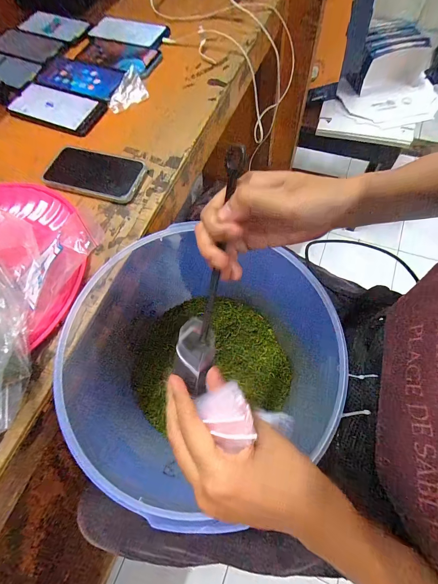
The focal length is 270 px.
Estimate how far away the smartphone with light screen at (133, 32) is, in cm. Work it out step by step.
Edges: (94, 26), (166, 37)
Physical span across the view ≈ 14.4 cm
Span in pixels = sqrt((166 - 94)^2 + (37 - 26)^2) = 73 px
Depth = focal length * physical span / span in pixels = 270 * 14.4 / 73 = 53.3 cm
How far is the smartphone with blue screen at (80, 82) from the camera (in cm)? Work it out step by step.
Edges: (43, 70), (117, 87)
Physical span across the view ≈ 13.6 cm
Span in pixels = sqrt((117 - 43)^2 + (87 - 70)^2) = 76 px
Depth = focal length * physical span / span in pixels = 270 * 13.6 / 76 = 48.3 cm
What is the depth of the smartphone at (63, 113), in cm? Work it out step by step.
Edges: (15, 97), (98, 121)
Physical span across the view ≈ 14.6 cm
Span in pixels = sqrt((98 - 15)^2 + (121 - 97)^2) = 86 px
Depth = focal length * physical span / span in pixels = 270 * 14.6 / 86 = 45.8 cm
